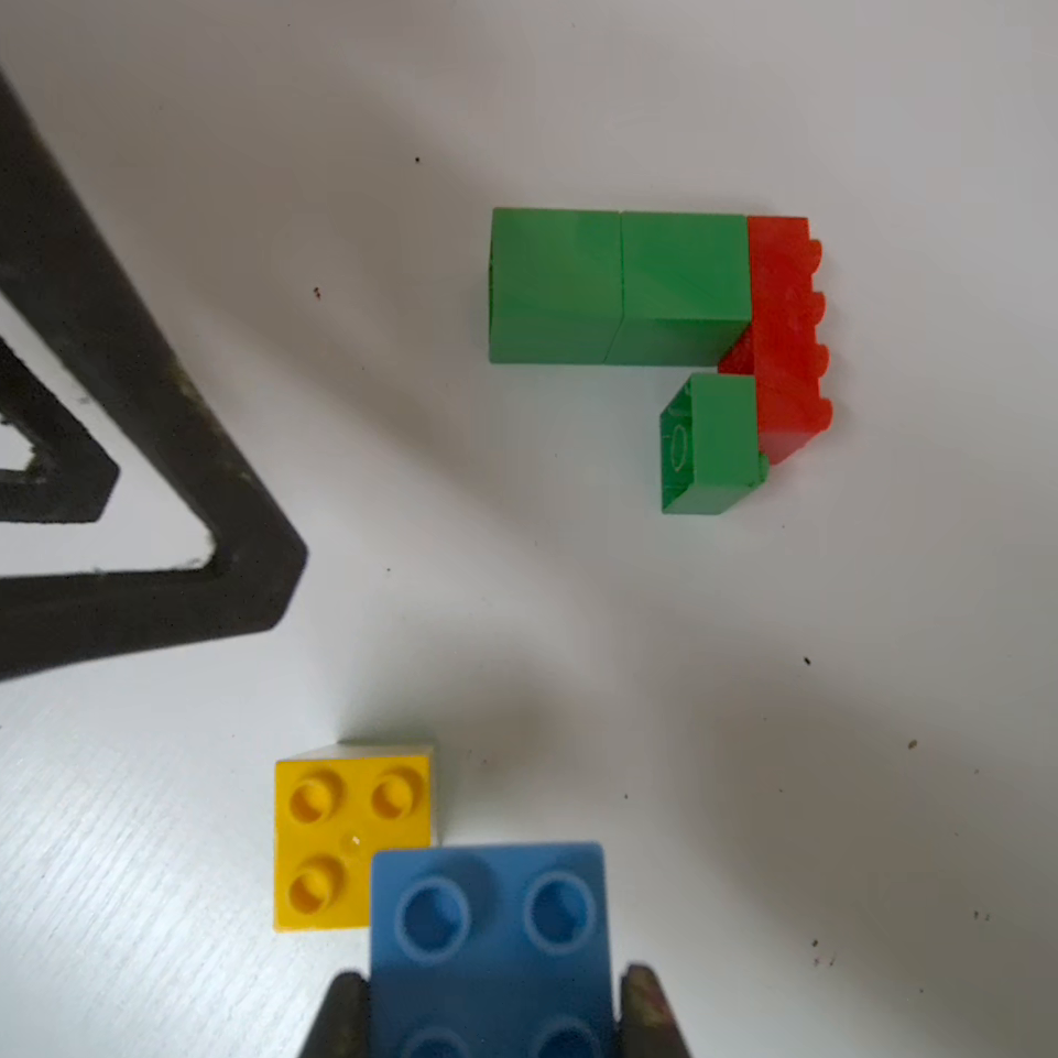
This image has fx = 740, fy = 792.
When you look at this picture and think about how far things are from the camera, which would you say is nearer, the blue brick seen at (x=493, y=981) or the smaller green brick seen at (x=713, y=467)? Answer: The blue brick.
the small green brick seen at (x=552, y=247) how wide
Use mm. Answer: 40 mm.
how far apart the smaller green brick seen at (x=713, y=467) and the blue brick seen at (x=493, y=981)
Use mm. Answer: 164 mm.
